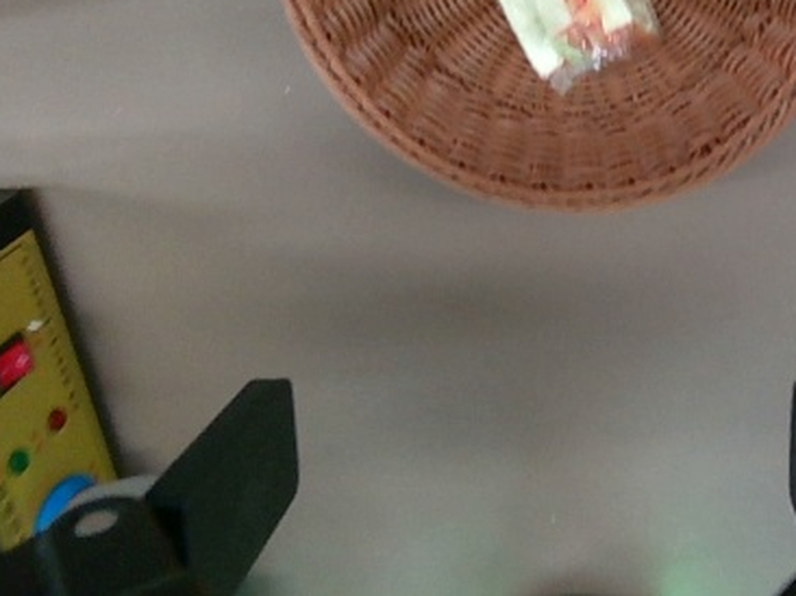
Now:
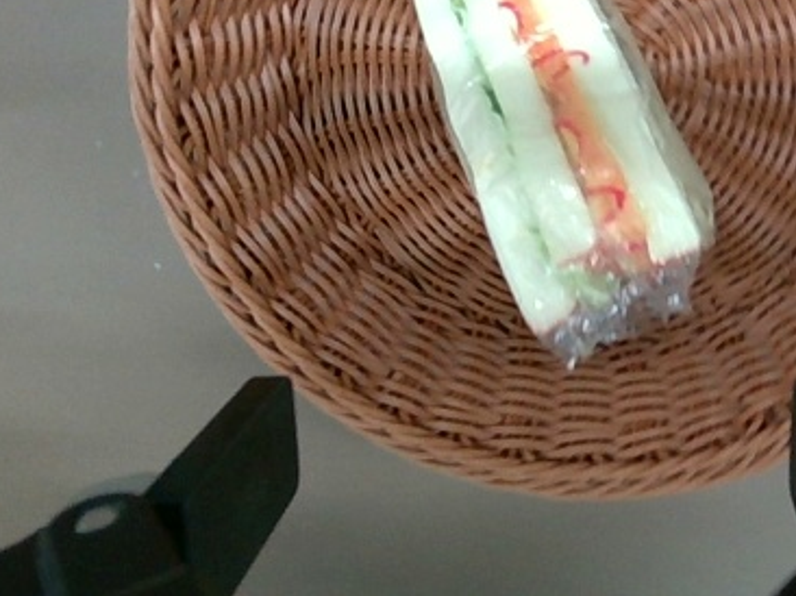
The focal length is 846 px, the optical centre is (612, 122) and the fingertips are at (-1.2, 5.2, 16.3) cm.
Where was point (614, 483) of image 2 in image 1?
[606, 201]
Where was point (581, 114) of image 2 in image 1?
out of view
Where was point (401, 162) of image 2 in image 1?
[447, 2]
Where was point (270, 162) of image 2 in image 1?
[361, 7]
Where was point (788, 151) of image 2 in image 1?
out of view
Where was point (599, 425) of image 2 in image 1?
[594, 165]
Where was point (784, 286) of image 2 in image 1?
[715, 68]
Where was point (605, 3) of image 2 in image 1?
out of view
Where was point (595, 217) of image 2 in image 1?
[570, 9]
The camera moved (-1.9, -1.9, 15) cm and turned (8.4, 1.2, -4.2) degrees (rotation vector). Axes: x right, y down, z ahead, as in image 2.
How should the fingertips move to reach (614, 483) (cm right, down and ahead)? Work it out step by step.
Same point in image 1: (606, 201)
Lens distortion: small
Corrected for the turn = (606, 201) rotated by (-8.4, -1.2, 4.2) degrees = (577, 327)
Parallax in y = 327 - 483 = -156 px
Pixels from centre = 327 - 122 = 205 px
Depth = (focal length * move down - pixels from centre * move ahead) / parallax = (846 * (-1.9) - 205 * 15) / (-156) = (-1607.4 - 3075) / (-156) = -4682.4 / (-156) = 30.0 cm
Right of the camera = (x - centre x) * depth / focal length = (614 - 612) * 30.0 / 846 = 0.1 cm
Down from the camera = (y - centre y) * depth / focal length = (483 - 122) * 30.0 / 846 = 12.8 cm
From the fingertips = (right, down, depth) - fingertips = (0.1, 12.8, 30.0) - (-1.2, 5.2, 16.3) = (1.3, 7.6, 13.7) cm
Between the fingers? no
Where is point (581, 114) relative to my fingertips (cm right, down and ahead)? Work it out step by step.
Same point in image 1: out of view, so can't triangulate
Estimated depth ~ 21.5 cm
Right of the camera = (x - centre x) * depth / focal length = (581 - 612) * 21.5 / 846 = -0.8 cm
Down from the camera = (y - centre y) * depth / focal length = (114 - 122) * 21.5 / 846 = -0.2 cm
From the fingertips = (right, down, depth) - fingertips = (-0.8, -0.2, 21.5) - (-1.2, 5.2, 16.3) = (0.4, -5.4, 5.2) cm
Between the fingers? no
